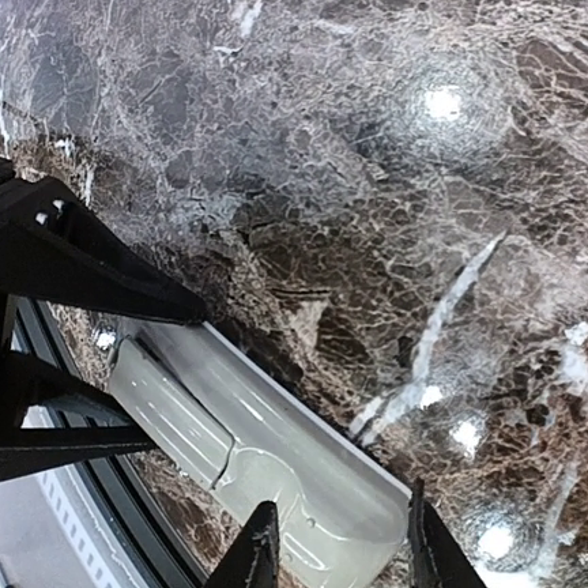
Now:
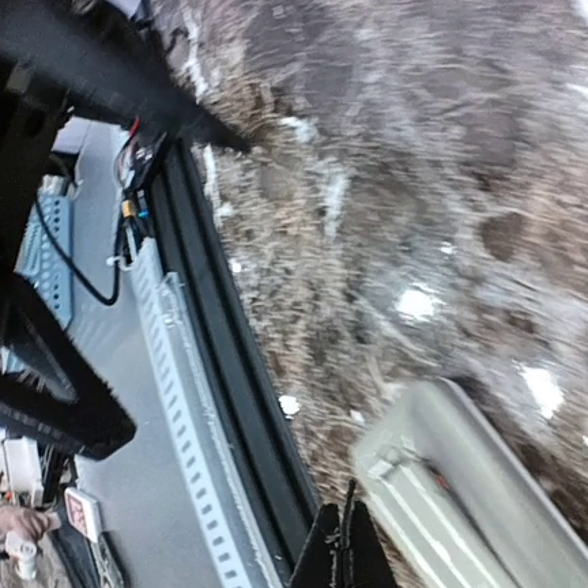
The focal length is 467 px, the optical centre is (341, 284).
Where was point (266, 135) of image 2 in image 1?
[47, 160]
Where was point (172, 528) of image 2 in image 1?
[45, 541]
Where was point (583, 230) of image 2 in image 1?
[224, 144]
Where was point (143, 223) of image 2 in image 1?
out of view
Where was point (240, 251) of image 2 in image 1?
hidden
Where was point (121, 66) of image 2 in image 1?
moved
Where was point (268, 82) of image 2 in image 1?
[46, 119]
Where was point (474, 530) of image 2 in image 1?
[175, 386]
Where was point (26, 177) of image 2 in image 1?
moved
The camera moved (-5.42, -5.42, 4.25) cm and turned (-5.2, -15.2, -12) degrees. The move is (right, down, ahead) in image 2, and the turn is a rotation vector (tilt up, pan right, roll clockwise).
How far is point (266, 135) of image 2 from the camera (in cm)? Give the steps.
Same point in image 1: (47, 160)
Lens distortion: too large to triangulate
Estimated depth ≈ 23.4 cm
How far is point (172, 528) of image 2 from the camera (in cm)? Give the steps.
Same point in image 1: (45, 541)
Lens distortion: too large to triangulate
Estimated depth ≈ 29.8 cm
